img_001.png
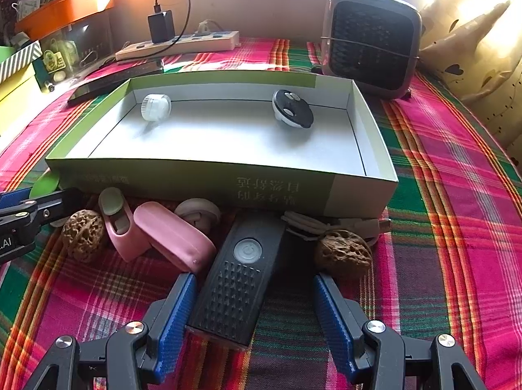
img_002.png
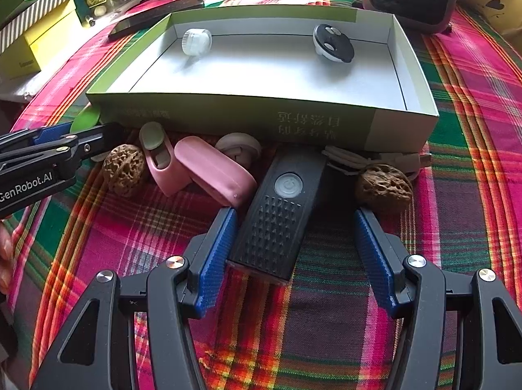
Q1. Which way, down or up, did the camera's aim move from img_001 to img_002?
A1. down

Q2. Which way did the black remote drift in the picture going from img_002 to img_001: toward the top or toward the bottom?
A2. toward the bottom

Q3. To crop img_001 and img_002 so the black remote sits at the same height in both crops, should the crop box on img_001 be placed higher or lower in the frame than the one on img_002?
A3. lower

